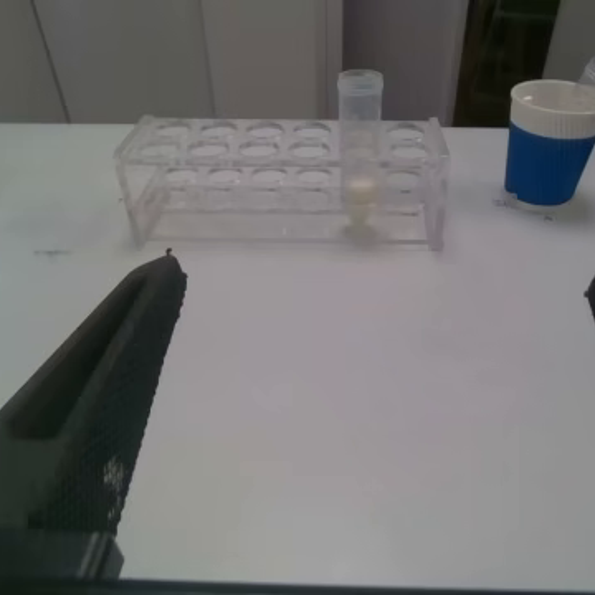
### What is the true length of the blue paper cup seen at x=541, y=146, not its size in pixels (inches)?
4.1

### To grasp the blue paper cup seen at x=541, y=146, what opening width is needed (inches)?
2.5

